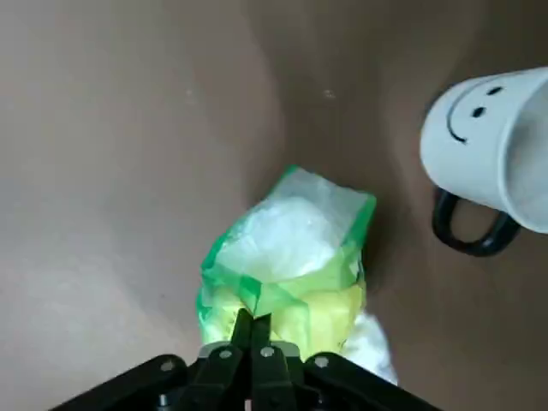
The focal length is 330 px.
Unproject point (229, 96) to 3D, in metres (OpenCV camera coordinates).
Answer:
(-0.031, -0.074, 0.222)

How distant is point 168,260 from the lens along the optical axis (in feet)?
0.812

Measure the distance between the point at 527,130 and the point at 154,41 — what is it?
226 millimetres

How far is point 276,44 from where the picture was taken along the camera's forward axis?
21.7 centimetres

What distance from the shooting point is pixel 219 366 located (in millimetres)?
101

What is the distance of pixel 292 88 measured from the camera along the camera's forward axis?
226 mm

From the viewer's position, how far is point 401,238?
0.269 meters

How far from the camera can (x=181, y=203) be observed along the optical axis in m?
0.237

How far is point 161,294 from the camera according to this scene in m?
0.254

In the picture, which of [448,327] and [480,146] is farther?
[448,327]

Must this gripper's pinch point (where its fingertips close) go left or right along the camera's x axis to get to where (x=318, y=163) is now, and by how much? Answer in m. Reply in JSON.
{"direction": "right", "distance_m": 0.041}

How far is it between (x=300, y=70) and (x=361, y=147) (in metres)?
0.070

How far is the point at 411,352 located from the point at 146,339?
0.766ft

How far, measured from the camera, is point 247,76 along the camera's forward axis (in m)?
0.220

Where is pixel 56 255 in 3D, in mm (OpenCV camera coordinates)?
(-156, 35, 235)

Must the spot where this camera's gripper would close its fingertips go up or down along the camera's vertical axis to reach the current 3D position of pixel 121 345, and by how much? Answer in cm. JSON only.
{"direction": "down", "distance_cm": 5.5}

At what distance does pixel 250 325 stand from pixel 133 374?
0.152ft

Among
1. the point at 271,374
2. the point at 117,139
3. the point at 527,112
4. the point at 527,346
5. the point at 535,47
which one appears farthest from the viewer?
the point at 527,346

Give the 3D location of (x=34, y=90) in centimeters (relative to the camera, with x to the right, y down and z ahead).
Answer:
(-15.0, -7.3, 20.5)

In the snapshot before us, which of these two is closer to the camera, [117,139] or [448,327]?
[117,139]

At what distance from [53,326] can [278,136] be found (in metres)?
0.221

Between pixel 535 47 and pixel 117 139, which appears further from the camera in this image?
pixel 535 47

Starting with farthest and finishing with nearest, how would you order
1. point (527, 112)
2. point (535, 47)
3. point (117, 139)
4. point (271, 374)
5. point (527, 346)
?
point (527, 346) → point (535, 47) → point (117, 139) → point (527, 112) → point (271, 374)

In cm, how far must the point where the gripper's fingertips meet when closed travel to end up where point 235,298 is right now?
2.0

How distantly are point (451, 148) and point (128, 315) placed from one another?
0.852 feet

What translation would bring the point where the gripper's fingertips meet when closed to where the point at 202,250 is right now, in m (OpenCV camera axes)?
(-0.046, -0.022, 0.093)

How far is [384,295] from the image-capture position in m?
0.283
